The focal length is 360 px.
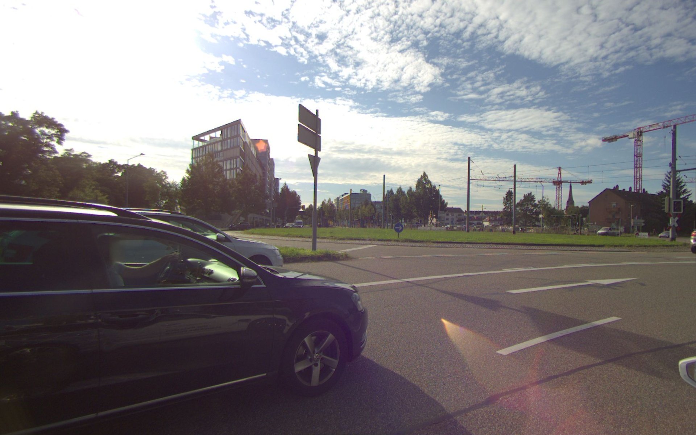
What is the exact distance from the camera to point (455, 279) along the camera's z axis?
8712 mm

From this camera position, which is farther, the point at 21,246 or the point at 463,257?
the point at 463,257

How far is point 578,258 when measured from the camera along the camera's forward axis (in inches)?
535

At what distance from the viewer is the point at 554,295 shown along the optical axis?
7.12 metres

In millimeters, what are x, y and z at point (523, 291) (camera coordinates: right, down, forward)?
(3558, 1426, 7358)

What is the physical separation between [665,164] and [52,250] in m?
36.6

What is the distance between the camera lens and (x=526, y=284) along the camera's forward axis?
8.09m

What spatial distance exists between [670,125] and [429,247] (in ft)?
80.8

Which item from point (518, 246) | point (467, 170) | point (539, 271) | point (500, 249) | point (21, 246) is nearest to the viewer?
point (21, 246)

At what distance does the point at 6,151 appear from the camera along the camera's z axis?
47.4 meters

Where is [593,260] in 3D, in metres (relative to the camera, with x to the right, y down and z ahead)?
(8.81, 1.41, 12.96)

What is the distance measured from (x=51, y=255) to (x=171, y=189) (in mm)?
60927

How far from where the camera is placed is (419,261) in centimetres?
1186

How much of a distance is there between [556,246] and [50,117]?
64.5 metres

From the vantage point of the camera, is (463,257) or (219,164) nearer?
(463,257)

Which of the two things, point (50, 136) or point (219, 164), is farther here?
point (219, 164)

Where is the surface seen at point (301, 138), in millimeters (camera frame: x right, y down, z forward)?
(-1673, -2646, 12034)

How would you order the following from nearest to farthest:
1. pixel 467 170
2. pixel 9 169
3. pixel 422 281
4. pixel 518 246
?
pixel 422 281 < pixel 518 246 < pixel 467 170 < pixel 9 169

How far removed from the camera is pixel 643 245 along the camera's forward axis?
2000 centimetres

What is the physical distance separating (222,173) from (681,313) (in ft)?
218

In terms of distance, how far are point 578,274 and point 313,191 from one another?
8539 millimetres

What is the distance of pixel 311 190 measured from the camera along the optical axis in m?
12.9

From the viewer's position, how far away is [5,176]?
49.3 metres
